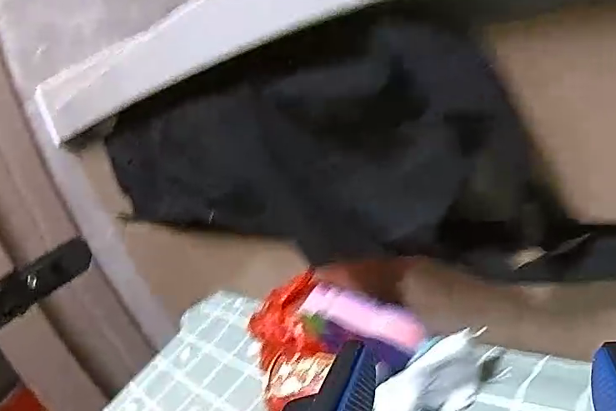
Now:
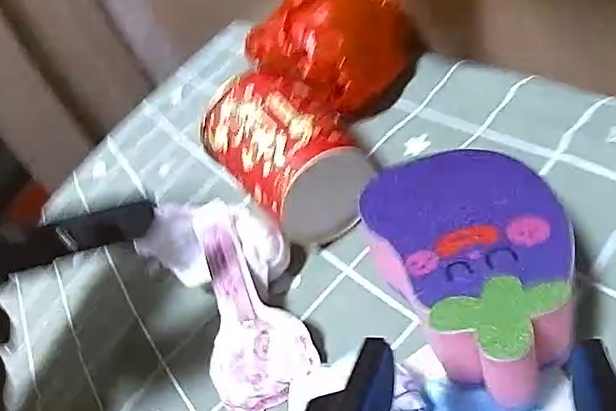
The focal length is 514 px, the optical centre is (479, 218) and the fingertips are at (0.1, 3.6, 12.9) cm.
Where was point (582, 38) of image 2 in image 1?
[469, 315]
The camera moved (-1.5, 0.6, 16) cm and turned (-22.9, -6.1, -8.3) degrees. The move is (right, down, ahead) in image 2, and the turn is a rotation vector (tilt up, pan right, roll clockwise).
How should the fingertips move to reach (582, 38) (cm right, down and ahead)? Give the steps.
In image 1: (469, 315)
Lens distortion: too large to triangulate
Estimated depth ≈ 24.4 cm
Right of the camera ≈ 5.2 cm
Down from the camera ≈ -9.1 cm
Offset = (right, down, depth) - fingertips = (5.2, -9.1, 24.4) - (0.1, 3.6, 12.9) = (5.1, -12.7, 11.5) cm
Is that point where the fingertips would close? no
